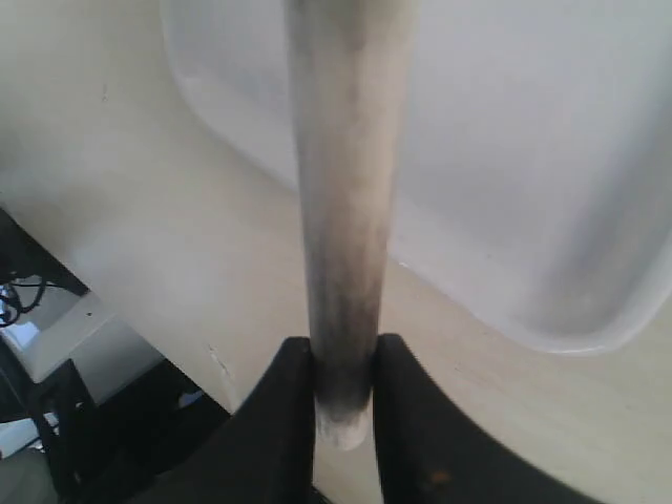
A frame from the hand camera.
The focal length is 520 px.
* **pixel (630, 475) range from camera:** 159 millimeters.
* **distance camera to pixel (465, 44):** 129 millimeters.
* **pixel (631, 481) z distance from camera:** 160 millimeters.
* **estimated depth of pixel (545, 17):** 114 millimeters.
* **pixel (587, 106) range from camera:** 115 millimeters.
